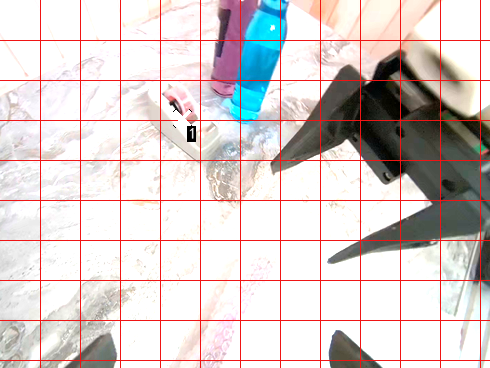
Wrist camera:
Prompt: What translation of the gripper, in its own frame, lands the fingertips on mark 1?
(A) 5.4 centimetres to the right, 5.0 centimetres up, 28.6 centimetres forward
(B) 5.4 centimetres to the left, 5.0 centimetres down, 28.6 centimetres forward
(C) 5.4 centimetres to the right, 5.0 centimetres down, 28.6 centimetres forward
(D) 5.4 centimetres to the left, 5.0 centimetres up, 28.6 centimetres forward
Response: D

